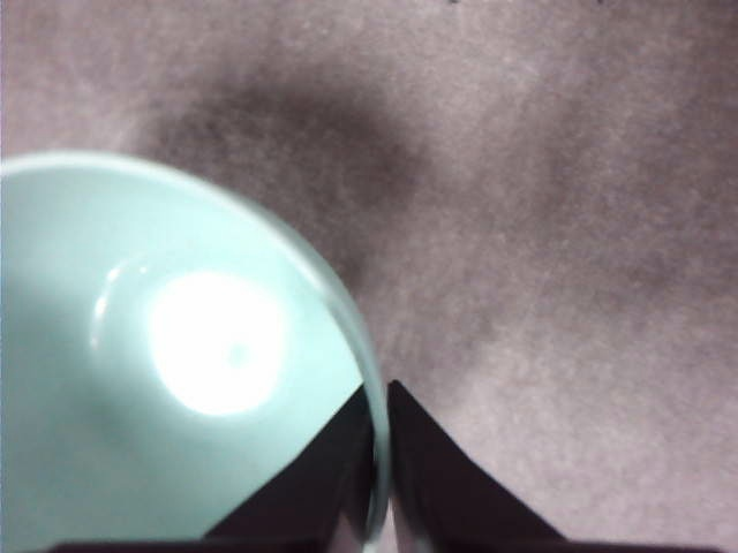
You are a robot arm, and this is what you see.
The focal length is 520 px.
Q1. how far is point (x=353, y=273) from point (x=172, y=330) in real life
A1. 5.4 centimetres.

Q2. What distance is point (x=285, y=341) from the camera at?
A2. 14.5 centimetres.

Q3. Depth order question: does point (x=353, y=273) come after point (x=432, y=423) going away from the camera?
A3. Yes.

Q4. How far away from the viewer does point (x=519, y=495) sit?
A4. 15.2 centimetres.

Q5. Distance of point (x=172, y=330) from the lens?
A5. 14.9 centimetres.

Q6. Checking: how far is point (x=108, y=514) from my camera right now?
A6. 13.9 centimetres.

